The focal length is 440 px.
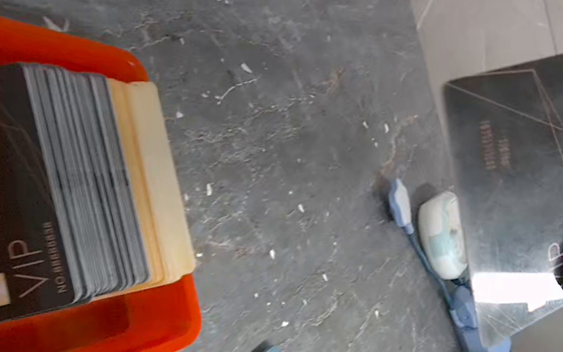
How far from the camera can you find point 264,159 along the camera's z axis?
1.153 feet

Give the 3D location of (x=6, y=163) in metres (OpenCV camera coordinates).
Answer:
(-0.092, -0.002, 0.192)

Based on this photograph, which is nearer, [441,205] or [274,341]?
[274,341]

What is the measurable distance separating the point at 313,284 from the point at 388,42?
347 mm

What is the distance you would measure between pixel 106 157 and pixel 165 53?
0.385 feet

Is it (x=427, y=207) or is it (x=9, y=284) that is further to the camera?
(x=427, y=207)

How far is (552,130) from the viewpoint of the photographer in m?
0.134

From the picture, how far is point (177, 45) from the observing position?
0.323m

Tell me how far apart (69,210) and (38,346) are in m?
0.058

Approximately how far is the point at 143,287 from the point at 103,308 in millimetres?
30

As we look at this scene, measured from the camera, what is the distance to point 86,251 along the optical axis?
0.196m

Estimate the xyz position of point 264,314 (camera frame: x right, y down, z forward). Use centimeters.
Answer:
(-1.0, 8.9, 31.1)

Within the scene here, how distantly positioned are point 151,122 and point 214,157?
0.285 ft

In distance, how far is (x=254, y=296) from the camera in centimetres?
31.0

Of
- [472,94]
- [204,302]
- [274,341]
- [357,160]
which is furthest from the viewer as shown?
[357,160]

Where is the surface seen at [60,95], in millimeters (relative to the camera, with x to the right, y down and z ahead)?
(-81, -27, 208)

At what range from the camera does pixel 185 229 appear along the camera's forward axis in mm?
231

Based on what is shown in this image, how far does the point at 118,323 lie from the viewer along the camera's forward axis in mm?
230

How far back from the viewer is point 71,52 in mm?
222

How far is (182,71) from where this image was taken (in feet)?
1.046

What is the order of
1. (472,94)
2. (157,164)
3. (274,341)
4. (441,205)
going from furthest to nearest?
1. (441,205)
2. (274,341)
3. (157,164)
4. (472,94)

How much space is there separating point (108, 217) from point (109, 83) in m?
0.056
